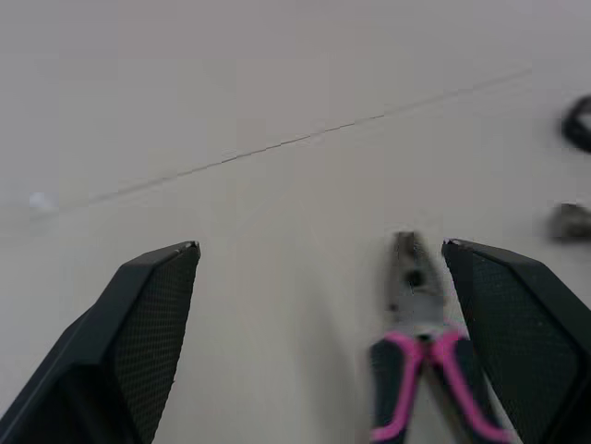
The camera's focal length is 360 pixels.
Q: distance between the spot at [583, 373] and the spot at [256, 153] (centimeters)? Just the number.
Answer:
23.6
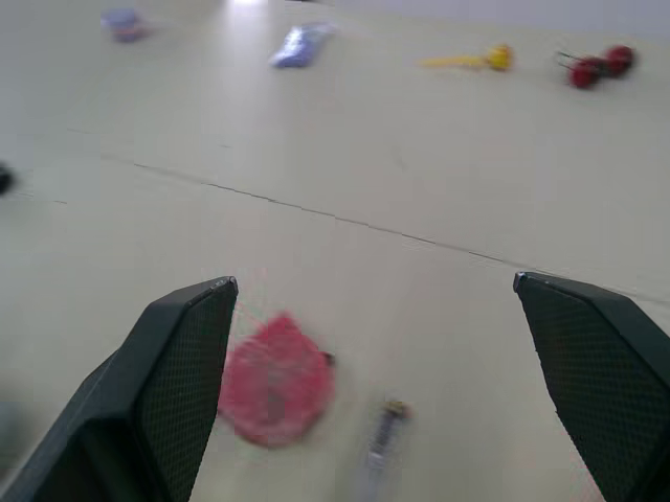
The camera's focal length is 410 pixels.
Q: distance between the spot at [564, 324] and the spot at [162, 474] (centimeters)? Just the number.
Answer:
7.7
